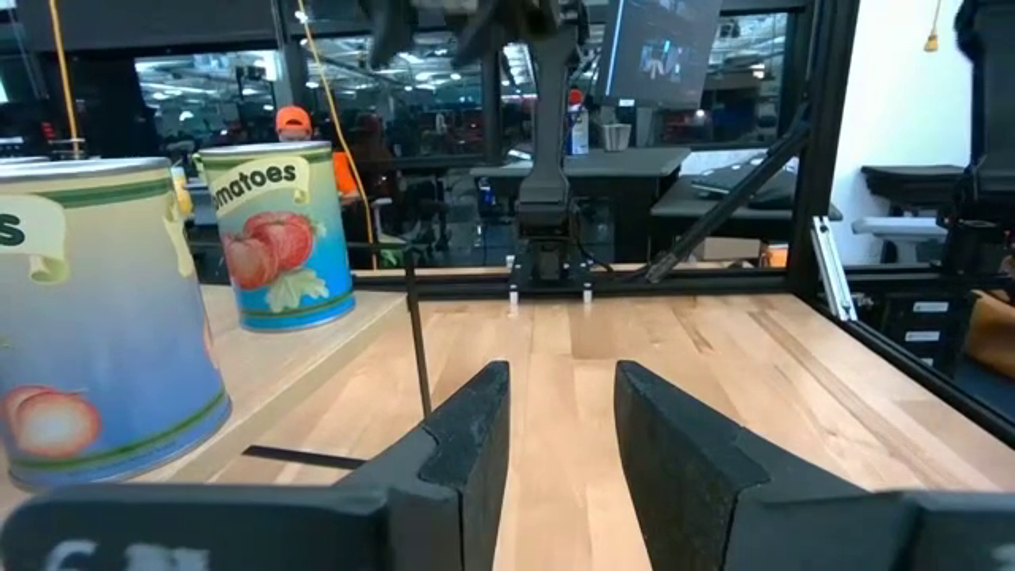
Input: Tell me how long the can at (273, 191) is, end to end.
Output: Somewhere around 9.7 centimeters.
